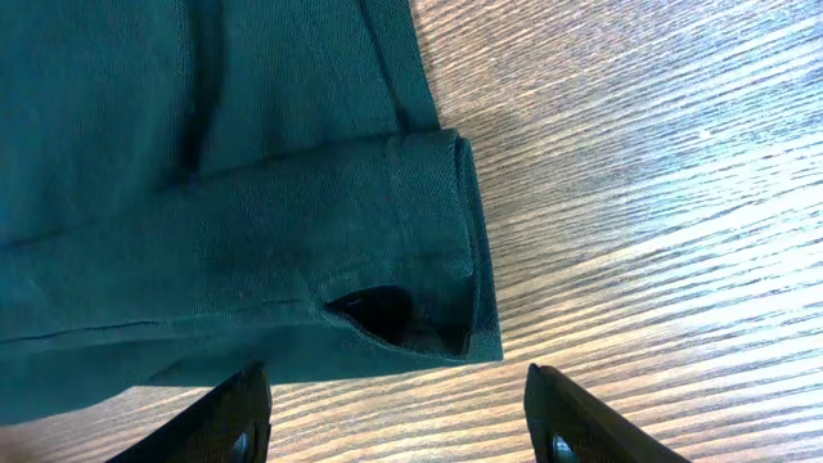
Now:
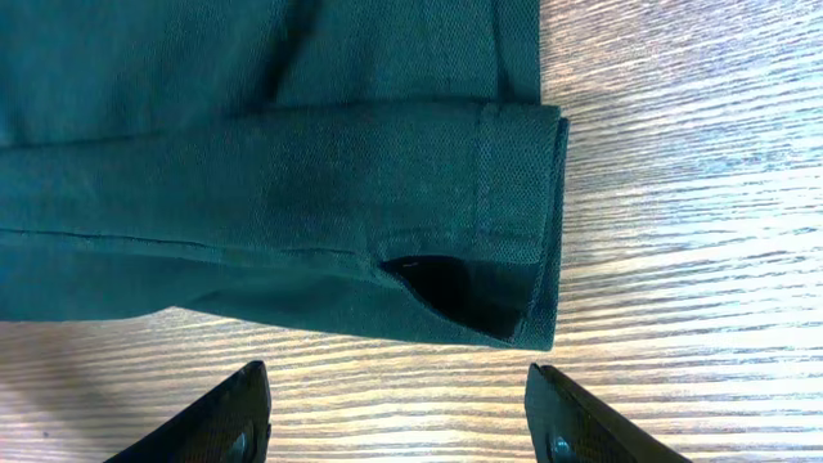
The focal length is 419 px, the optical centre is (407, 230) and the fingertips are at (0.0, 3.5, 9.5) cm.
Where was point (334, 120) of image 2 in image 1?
[254, 177]
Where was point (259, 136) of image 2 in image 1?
[185, 206]
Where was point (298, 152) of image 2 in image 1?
[226, 214]
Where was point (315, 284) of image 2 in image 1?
[269, 338]
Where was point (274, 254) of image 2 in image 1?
[223, 316]
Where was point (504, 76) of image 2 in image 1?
[402, 111]
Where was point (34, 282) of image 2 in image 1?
out of view
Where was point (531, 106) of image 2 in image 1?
[432, 133]
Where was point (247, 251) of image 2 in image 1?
[197, 319]
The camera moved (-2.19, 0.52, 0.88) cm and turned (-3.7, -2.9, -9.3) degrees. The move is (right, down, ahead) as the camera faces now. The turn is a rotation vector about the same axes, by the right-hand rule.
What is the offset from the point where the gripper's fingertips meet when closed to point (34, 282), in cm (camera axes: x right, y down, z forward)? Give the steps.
In image 1: out of view, so can't triangulate
Estimated depth ≈ 19.7 cm
Right of the camera ≈ -17.8 cm
Down from the camera ≈ 2.5 cm
From the fingertips = (right, down, depth) - fingertips = (-17.8, 2.5, 19.7) - (0.0, 3.5, 9.5) = (-17.8, -1.0, 10.2) cm
Between the fingers? no
